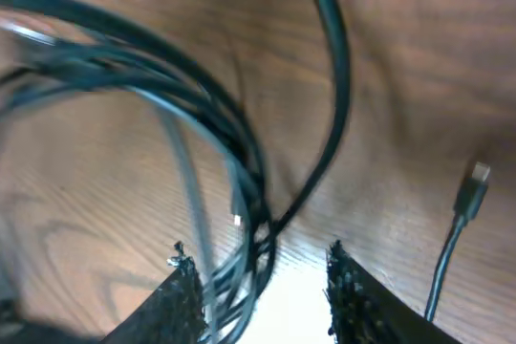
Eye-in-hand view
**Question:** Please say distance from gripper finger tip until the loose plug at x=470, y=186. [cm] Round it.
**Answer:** 14

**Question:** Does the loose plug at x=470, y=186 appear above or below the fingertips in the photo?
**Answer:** above

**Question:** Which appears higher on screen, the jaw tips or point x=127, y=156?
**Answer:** point x=127, y=156

